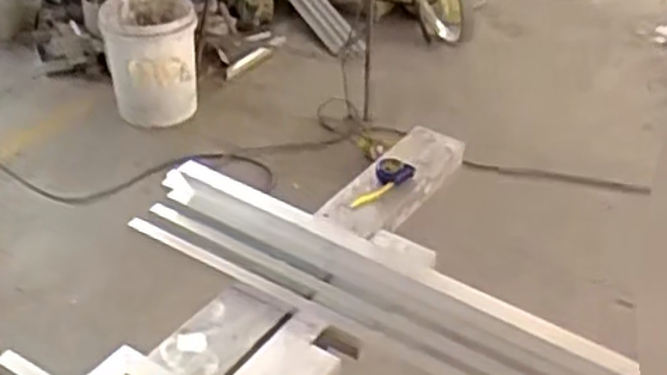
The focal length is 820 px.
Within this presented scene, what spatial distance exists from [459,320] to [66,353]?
1.22m

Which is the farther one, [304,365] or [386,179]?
[386,179]

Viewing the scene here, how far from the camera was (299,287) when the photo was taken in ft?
4.61

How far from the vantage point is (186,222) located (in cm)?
155.2

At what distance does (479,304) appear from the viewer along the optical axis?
4.356 feet

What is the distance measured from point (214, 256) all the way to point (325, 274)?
0.20m

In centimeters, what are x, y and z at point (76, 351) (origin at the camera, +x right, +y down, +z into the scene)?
(-66.2, 42.4, 211.4)

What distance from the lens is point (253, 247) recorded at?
4.847 feet

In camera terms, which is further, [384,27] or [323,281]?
[384,27]

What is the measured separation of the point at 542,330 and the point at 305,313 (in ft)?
1.27

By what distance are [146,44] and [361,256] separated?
1.62 m

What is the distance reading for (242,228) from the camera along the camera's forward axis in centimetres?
153.3

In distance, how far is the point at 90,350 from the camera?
2107mm

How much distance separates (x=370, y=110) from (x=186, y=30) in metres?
0.70

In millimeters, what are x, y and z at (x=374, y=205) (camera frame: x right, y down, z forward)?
(80, 36, 1608)

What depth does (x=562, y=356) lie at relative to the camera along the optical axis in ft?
4.20

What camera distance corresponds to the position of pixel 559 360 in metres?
1.28

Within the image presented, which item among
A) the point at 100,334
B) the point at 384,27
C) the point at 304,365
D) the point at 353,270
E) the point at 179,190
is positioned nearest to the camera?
the point at 304,365

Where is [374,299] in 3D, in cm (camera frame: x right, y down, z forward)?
(6.9, 19.1, 138.7)

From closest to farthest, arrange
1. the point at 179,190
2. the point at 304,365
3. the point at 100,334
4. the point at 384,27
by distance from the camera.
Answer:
the point at 304,365, the point at 179,190, the point at 100,334, the point at 384,27

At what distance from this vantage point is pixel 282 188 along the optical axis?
8.340 ft

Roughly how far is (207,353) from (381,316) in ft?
0.95

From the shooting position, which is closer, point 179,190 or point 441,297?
point 441,297
